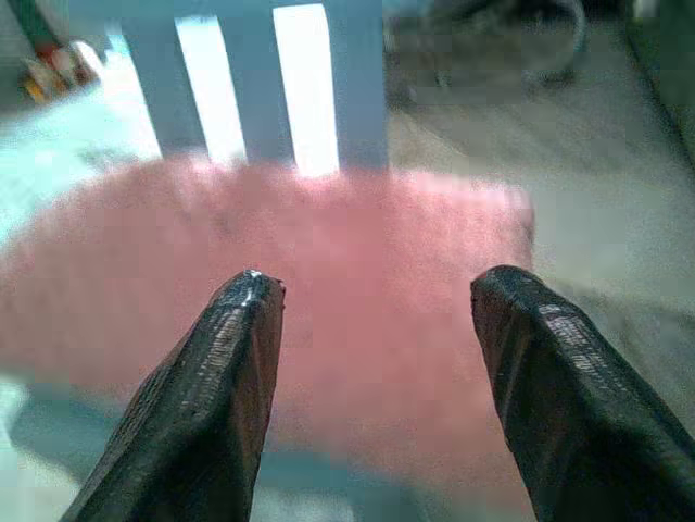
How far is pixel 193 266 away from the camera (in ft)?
1.045

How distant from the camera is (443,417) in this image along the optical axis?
244 mm

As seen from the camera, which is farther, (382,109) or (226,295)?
(382,109)

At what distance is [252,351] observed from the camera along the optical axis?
72 millimetres

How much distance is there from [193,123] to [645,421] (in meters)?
0.460

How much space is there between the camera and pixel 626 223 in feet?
2.850

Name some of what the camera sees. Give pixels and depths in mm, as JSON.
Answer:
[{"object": "pillow", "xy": [358, 303], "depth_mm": 288}]

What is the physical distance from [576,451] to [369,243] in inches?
10.47

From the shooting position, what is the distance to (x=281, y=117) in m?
0.423

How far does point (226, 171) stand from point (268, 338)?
1.138 feet

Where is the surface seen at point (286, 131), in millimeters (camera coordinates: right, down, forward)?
(-66, -122, 429)

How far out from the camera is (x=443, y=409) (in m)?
0.246

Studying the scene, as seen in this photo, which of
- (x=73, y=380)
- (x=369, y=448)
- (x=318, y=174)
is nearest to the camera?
(x=369, y=448)

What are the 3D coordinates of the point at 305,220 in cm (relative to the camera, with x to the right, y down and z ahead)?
(-3.7, -2.8, 34.5)

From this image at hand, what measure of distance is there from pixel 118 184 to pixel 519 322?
410mm

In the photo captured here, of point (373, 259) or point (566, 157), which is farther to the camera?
point (566, 157)

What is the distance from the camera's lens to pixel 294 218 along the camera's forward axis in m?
0.348

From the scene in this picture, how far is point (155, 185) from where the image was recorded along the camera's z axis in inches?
15.43
